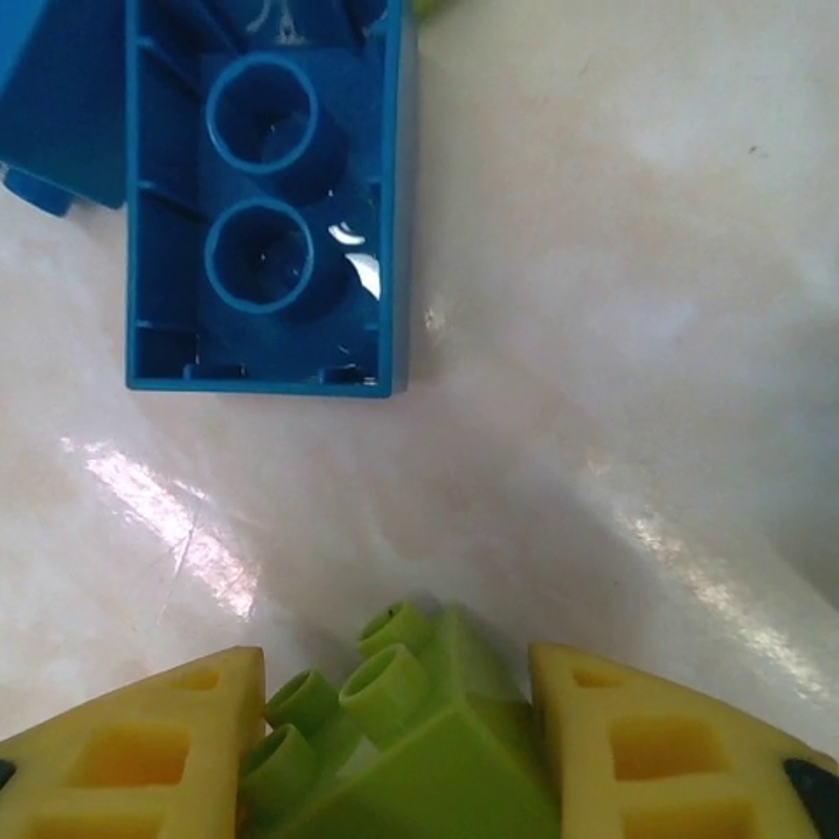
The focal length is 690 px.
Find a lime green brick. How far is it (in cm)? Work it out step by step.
Pixel: (423, 747)
Opposite edges: (268, 721), (533, 721)
Size in the image = 533 - 268 = 265 px
True size ~ 2.9 cm
Distance from the camera = focal length * true size / size in the image = 690 * 2.9 / 265 = 7.6 cm
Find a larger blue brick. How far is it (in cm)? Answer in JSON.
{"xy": [271, 109], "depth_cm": 8.7}
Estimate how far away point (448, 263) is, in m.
0.097
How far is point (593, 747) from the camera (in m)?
0.066
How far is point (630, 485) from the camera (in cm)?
9.5
